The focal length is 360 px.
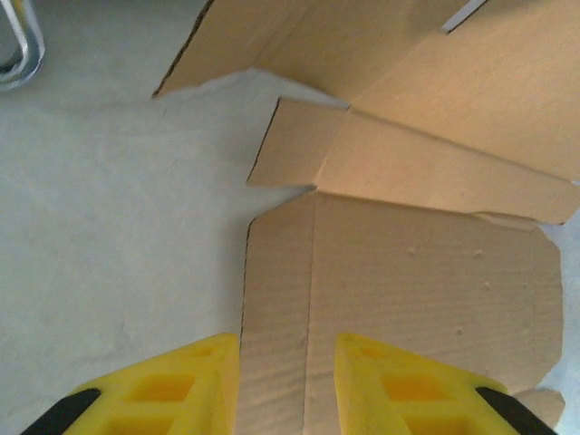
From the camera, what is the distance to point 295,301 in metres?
0.200

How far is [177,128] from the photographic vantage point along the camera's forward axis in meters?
0.172

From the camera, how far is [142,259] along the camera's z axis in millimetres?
160

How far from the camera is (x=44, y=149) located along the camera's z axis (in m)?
0.143

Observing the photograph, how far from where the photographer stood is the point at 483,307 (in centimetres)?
29.5

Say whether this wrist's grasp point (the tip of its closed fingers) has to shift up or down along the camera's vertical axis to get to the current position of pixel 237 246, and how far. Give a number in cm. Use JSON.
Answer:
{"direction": "up", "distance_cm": 2.1}

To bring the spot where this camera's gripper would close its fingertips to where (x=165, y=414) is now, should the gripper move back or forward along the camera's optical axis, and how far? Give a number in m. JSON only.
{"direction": "back", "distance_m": 0.034}

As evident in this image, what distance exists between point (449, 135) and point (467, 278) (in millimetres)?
122

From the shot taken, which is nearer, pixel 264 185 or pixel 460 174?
pixel 264 185

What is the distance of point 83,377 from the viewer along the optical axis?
145 mm

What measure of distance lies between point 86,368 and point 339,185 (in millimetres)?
159

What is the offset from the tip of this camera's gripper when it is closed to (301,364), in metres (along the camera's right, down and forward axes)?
(0.008, 0.047, 0.107)

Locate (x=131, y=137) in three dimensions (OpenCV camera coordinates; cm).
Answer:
(-6.9, -3.7, 16.1)

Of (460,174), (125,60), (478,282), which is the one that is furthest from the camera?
(478,282)

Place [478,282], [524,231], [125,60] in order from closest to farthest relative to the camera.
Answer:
[125,60], [478,282], [524,231]

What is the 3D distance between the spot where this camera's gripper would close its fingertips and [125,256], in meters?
0.097

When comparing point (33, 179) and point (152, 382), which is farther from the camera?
point (33, 179)

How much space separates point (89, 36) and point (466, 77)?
0.172 meters

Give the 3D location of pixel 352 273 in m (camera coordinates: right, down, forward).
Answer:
(0.043, 0.034, 0.223)

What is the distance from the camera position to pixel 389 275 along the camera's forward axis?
23.9cm

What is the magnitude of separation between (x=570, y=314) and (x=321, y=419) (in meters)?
0.337

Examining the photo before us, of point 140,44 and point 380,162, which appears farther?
point 380,162

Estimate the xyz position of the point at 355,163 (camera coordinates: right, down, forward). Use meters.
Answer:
(0.043, -0.033, 0.215)

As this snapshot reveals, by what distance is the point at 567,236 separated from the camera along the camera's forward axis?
38.7 centimetres

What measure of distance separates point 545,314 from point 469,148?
0.708 ft

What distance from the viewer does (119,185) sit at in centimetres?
15.7
